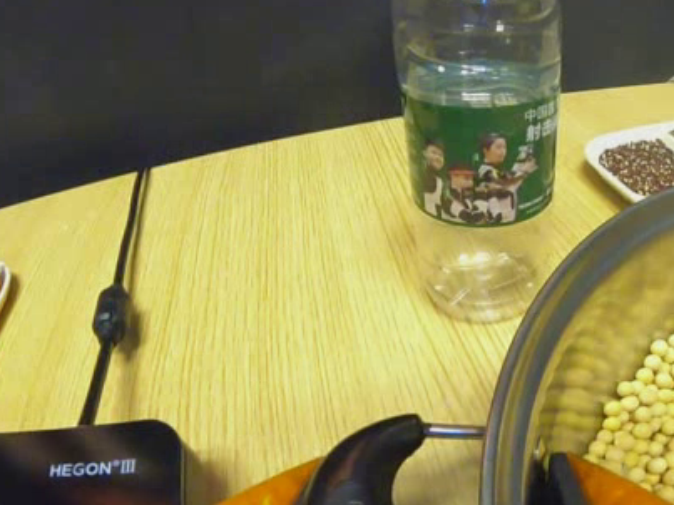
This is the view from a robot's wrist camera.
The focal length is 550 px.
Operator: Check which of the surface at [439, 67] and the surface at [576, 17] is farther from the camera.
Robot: the surface at [576, 17]
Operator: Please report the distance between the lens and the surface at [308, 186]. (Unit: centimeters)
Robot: 35.9 cm
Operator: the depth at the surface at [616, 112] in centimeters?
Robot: 41.2 cm
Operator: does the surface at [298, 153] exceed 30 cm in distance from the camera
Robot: yes
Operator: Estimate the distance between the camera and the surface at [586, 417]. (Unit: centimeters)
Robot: 15.7 cm
